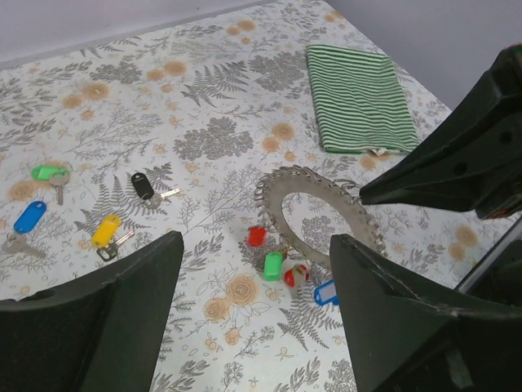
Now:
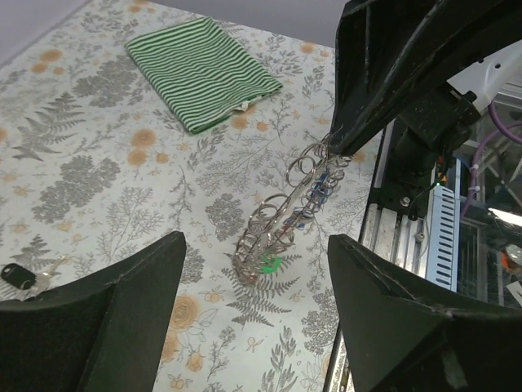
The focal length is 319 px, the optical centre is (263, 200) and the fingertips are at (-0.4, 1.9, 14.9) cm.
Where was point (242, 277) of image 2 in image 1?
[303, 294]
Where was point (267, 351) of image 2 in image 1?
[292, 368]
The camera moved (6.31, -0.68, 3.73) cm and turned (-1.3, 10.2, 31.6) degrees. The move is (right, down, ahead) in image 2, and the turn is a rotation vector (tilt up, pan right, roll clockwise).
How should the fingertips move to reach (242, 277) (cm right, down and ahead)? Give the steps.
Match in image 1: (303, 294)
Lens distortion: small
With the camera's turn undone = (303, 294) rotated by (1.3, -10.2, -31.6) degrees = (289, 266)
Parallax in x = 289 − 242 = 47 px
Pixels from centre = 289 − 263 = 26 px
Depth = (focal length × move right − pixels from centre × move ahead) / parallax = (319 × 6.31 − 26 × 3.73) / 47 = (2012.89 − 96.98) / 47 = 1915.91 / 47 = 40.8 cm
Right of the camera = (x − centre x) × depth / focal length = (242 − 263) × 40.8 / 319 = -2.7 cm
Down from the camera = (y − centre y) × depth / focal length = (277 − 200) × 40.8 / 319 = 9.8 cm
Offset = (right, down, depth) − fingertips = (-2.7, 9.8, 40.8) − (-0.4, 1.9, 14.9) = (-2.3, 7.9, 25.9) cm
Between the fingers? no
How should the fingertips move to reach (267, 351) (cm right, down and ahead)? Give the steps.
Match in image 1: (292, 368)
Lens distortion: small
With the camera's turn undone = (292, 368) rotated by (1.3, -10.2, -31.6) degrees = (317, 332)
Parallax in x = 317 − 267 = 50 px
Pixels from centre = 317 − 263 = 54 px
Depth = (focal length × move right − pixels from centre × move ahead) / parallax = (319 × 6.31 − 54 × 3.73) / 50 = (2012.89 − 201.42) / 50 = 1811.47 / 50 = 36.2 cm
Right of the camera ≈ 0.6 cm
Down from the camera ≈ 17.3 cm
Offset = (right, down, depth) − fingertips = (0.6, 17.3, 36.2) − (-0.4, 1.9, 14.9) = (1.0, 15.4, 21.3) cm
Between the fingers? no
